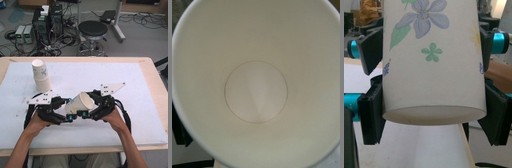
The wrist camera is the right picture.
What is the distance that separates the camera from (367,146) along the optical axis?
22.6 cm

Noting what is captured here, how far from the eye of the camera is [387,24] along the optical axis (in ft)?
0.272

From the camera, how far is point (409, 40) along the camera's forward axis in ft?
0.244

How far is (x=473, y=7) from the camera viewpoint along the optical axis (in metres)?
0.087

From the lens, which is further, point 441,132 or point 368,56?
point 441,132

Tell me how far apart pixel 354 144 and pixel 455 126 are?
275mm

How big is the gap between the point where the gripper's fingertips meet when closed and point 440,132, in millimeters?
193

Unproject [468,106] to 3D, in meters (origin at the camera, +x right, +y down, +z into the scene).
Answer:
(0.019, 0.010, 0.072)

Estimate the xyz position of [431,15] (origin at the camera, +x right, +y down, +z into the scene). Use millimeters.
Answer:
(2, -33, 74)

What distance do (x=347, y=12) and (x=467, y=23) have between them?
404.4 centimetres

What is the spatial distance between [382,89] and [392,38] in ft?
0.092

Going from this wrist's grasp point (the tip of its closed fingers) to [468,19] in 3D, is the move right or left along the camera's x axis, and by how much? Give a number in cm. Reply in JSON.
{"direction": "right", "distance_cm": 2.0}

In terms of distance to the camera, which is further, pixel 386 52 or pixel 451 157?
pixel 451 157

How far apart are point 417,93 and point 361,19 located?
9.846ft

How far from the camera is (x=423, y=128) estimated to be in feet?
0.936

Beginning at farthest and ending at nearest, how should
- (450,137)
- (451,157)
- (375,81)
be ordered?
(450,137)
(451,157)
(375,81)

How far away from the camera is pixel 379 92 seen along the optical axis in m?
0.080

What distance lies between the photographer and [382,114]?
0.274 ft

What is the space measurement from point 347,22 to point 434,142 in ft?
12.431

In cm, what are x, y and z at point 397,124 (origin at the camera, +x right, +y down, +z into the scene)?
(-5.8, 7.7, 28.2)

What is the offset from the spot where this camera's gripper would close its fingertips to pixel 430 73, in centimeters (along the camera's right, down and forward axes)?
(0.0, -1.1, -4.3)

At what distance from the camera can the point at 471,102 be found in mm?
74

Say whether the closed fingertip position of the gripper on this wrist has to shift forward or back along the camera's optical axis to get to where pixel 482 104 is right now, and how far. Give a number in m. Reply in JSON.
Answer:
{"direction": "back", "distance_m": 0.033}

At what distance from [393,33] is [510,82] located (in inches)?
11.70

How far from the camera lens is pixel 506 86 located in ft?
1.032

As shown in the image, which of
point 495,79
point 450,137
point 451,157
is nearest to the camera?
point 451,157

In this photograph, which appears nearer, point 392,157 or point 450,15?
point 450,15
